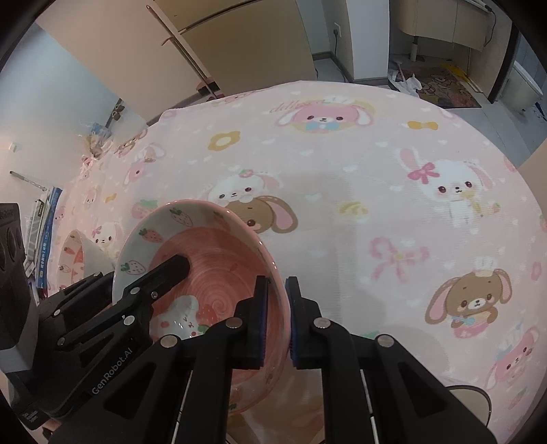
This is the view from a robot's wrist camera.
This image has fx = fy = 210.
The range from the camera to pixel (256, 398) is 0.07 metres.
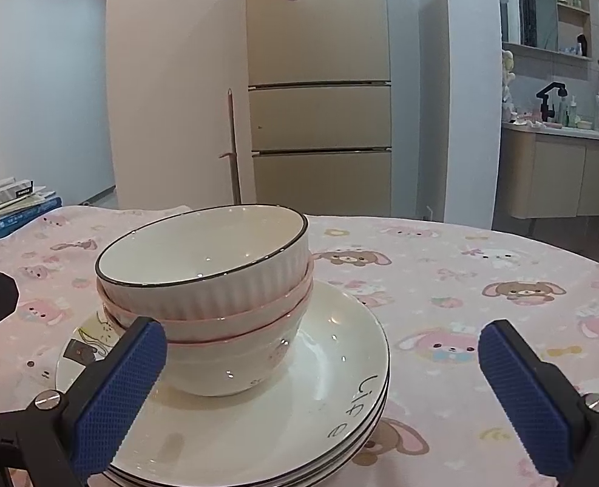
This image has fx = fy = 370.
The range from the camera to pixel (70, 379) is 0.18 metres.
